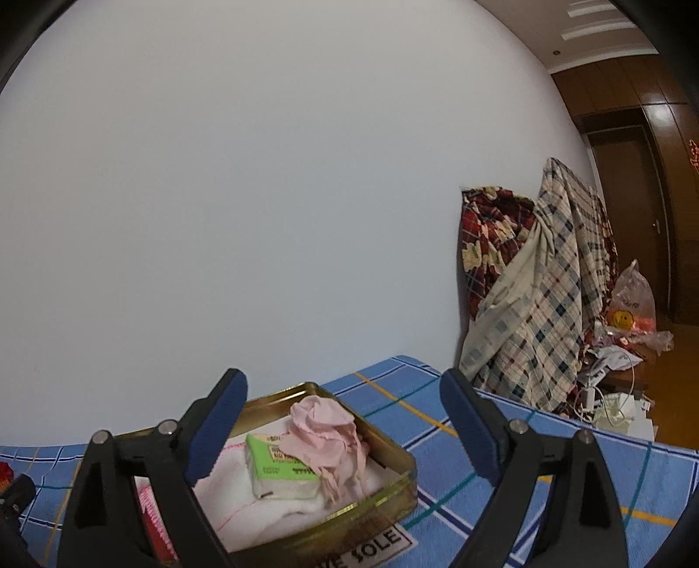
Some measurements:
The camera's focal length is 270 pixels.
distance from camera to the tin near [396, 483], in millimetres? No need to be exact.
140 mm.

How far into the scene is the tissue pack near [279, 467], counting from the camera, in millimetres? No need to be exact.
168 mm.

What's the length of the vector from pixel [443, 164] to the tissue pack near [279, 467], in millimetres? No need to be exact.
594 mm.

